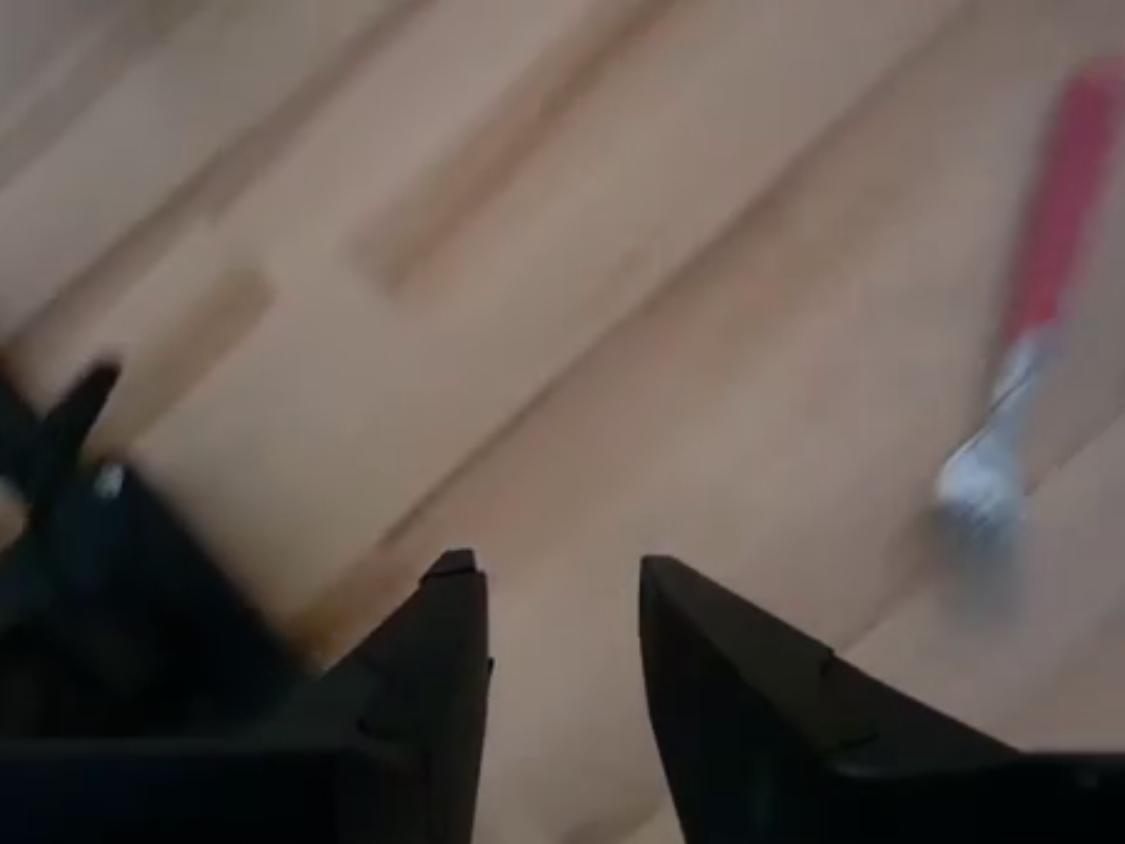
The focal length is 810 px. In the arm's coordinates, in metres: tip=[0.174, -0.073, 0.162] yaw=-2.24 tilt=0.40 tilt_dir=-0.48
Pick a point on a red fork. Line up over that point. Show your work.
Red fork: at (1039, 297)
Spot straight below the gripper: (576, 533)
Error right in the picture ≈ 0.157 m
Error up in the picture ≈ 0.080 m
Picture right, in the arm's axes = (cos(yaw), sin(yaw)) = (cos(-2.24), sin(-2.24)) = (-0.620, -0.784)
Picture up, in the arm's axes = (-sin(yaw), cos(yaw)) = (0.784, -0.620)
Move = error right * picture right + error up * picture up = 0.157 * (-0.620, -0.784) + 0.080 * (0.784, -0.620) = (-0.035, -0.173) m
Target = tip + move = (0.174, -0.073) + (-0.035, -0.173) = (0.139, -0.246) m
Length of the move = sqrt((-0.035)^2 + (-0.173)^2) = 0.177 m
Already lined up (within 0.02 m)? 0.177 >= 0.02, so no
